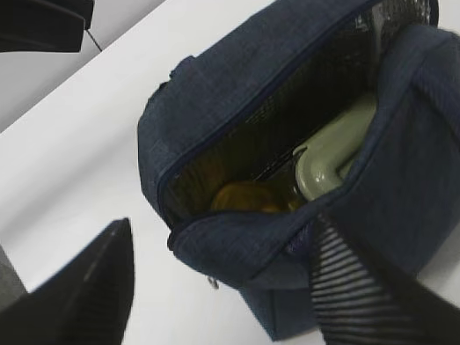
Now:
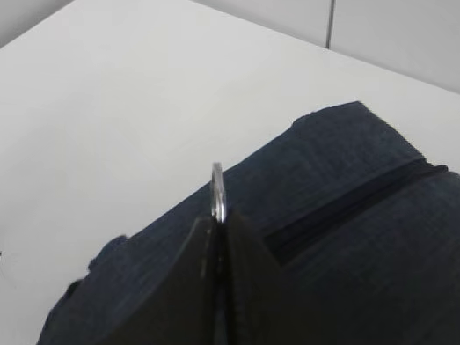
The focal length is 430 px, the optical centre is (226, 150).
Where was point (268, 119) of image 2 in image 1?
hidden
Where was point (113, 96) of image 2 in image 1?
hidden
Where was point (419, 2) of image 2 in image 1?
out of view
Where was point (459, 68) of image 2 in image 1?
out of view
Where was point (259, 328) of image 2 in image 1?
on the gripper
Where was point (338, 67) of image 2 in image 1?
out of view
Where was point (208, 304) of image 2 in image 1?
on the gripper
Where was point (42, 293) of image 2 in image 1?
hidden
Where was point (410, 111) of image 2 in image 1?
out of view
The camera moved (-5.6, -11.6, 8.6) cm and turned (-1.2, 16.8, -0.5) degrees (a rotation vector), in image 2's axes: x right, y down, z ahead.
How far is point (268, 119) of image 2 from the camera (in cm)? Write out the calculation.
Match in image 1: hidden, so can't triangulate
Estimated depth ~ 48.7 cm
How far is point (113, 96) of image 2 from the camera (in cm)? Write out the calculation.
Match in image 1: hidden, so can't triangulate
Estimated depth ~ 56.0 cm
